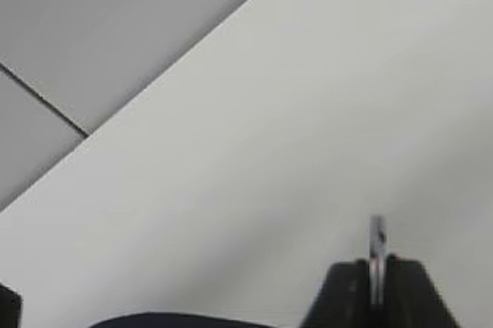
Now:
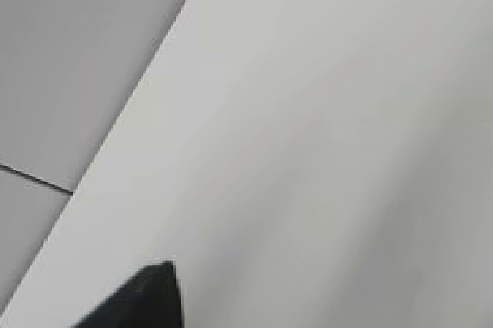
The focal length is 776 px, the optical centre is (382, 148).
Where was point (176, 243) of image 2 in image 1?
[189, 222]
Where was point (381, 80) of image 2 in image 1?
[442, 140]
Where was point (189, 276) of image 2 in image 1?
[196, 259]
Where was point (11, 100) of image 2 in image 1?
[62, 33]
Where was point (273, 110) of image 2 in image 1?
[322, 129]
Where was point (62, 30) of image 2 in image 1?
out of view
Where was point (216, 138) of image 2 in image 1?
[254, 135]
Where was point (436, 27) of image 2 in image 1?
out of view
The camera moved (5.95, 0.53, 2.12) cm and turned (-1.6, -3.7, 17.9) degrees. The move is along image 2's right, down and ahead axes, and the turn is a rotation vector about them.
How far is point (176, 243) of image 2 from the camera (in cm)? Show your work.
Match in image 1: (189, 222)
Lens distortion: small
With the camera's turn undone = (189, 222) rotated by (1.6, 3.7, -17.9) degrees = (269, 247)
Disparity in x = 269 − 176 = 93 px
Pixels from centre = 269 − 382 = -113 px
Depth = (focal length × move right − pixels from centre × move ahead) ÷ disparity = (776 × 5.95 − (-113) × 2.12) ÷ 93 = (4617.2 − (-239.56)) ÷ 93 = 4856.76 ÷ 93 = 52.2 cm
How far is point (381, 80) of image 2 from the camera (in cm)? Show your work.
Match in image 1: (442, 140)
Lens distortion: small
With the camera's turn undone = (442, 140) rotated by (1.6, 3.7, -17.9) degrees = (483, 93)
Disparity in x = 483 − 381 = 102 px
Pixels from centre = 483 − 382 = 101 px
Depth = (focal length × move right − pixels from centre × move ahead) ÷ disparity = (776 × 5.95 − 101 × 2.12) ÷ 102 = (4617.2 − 214.12) ÷ 102 = 4403.08 ÷ 102 = 43.2 cm
